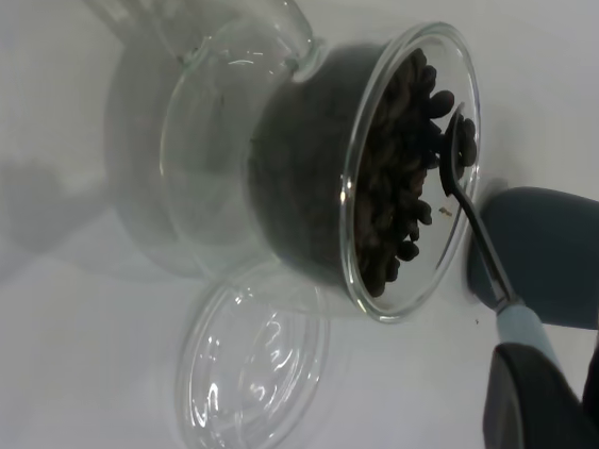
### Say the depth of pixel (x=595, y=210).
431 mm

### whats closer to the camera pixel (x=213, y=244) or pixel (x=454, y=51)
Pixel (x=454, y=51)

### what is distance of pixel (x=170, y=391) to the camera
244 mm

